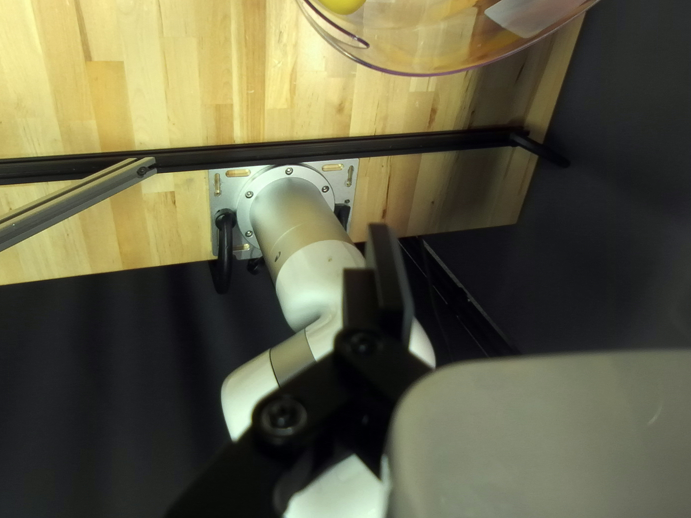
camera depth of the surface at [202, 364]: 76.6 centimetres
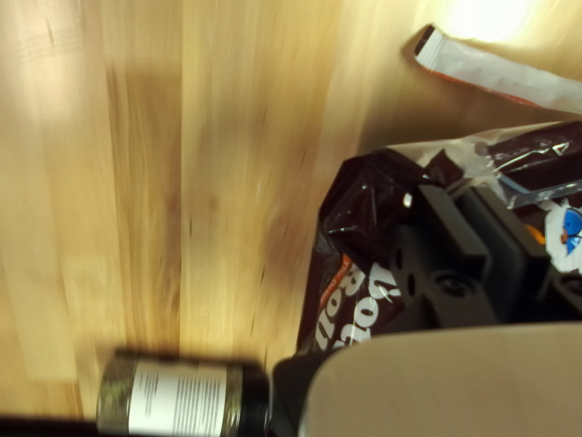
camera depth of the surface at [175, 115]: 24.8 centimetres
